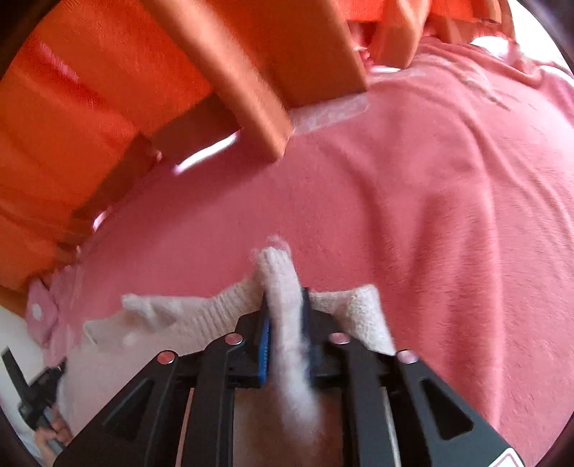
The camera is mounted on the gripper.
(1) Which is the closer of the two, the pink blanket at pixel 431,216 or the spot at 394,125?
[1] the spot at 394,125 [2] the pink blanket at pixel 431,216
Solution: [2] the pink blanket at pixel 431,216
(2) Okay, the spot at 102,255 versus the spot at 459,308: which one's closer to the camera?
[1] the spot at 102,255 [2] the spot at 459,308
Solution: [2] the spot at 459,308
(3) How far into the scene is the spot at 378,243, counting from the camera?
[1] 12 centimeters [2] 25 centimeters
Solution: [1] 12 centimeters
